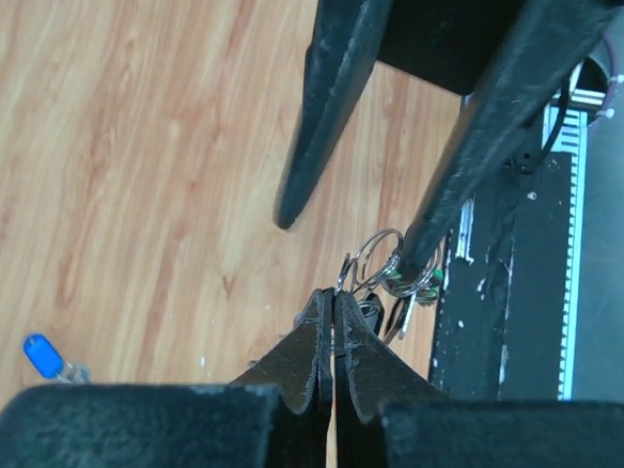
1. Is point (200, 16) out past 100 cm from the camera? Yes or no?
no
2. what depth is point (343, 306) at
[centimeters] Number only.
12.5
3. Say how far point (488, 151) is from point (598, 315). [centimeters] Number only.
40.1
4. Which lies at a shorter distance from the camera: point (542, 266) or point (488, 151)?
point (488, 151)
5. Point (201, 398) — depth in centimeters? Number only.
3.4
